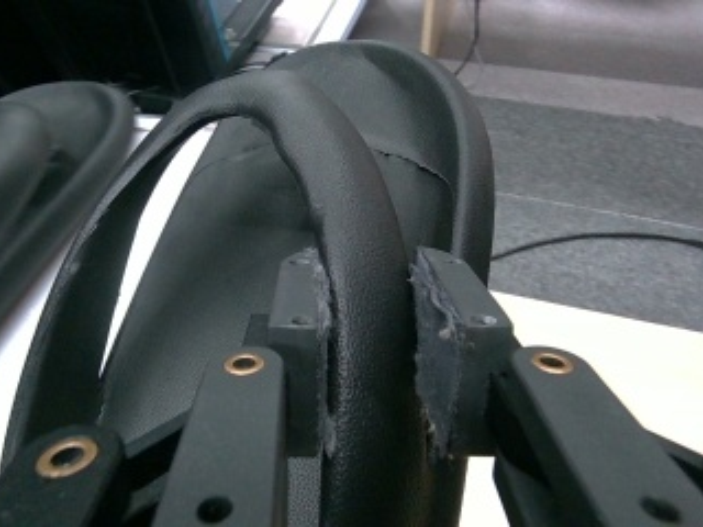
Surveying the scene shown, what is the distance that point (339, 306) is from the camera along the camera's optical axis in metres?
0.087

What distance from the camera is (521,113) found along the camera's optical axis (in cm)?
145.9

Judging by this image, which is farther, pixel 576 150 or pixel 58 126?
pixel 576 150

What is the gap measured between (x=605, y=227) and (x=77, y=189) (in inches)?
49.31

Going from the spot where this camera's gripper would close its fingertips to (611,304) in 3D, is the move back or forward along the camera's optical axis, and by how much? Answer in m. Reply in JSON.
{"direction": "forward", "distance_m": 0.991}

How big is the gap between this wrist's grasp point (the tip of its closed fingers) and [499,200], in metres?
1.243

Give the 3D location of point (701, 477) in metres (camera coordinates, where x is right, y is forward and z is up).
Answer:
(0.042, 0.059, -0.026)

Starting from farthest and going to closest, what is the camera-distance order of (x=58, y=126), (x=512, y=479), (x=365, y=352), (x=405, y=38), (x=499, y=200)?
(x=405, y=38)
(x=499, y=200)
(x=58, y=126)
(x=365, y=352)
(x=512, y=479)

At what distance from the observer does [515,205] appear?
1.270m

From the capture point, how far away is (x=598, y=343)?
14.44 inches

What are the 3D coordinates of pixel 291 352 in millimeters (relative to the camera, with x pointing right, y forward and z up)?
(-9, 73, -14)

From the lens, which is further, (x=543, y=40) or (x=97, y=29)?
(x=543, y=40)

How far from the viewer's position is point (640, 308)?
3.584ft

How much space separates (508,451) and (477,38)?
1820mm

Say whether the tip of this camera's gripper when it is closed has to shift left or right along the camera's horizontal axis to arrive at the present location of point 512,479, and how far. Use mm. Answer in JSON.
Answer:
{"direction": "right", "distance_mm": 17}

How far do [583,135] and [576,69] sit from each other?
304mm

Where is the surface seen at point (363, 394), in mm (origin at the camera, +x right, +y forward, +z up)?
(2, 83, -23)

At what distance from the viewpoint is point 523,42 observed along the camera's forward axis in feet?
5.396

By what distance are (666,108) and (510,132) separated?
46.3 centimetres

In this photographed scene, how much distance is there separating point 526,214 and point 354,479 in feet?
4.154

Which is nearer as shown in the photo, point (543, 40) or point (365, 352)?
point (365, 352)

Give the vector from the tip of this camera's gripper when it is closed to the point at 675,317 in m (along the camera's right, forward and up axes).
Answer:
(0.708, 0.964, -0.112)

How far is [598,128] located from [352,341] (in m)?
1.553

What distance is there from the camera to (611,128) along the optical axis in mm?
1401

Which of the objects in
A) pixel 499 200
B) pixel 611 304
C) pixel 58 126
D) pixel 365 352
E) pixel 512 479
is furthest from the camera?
pixel 499 200

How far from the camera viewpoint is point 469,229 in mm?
133

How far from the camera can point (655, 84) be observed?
58.55 inches
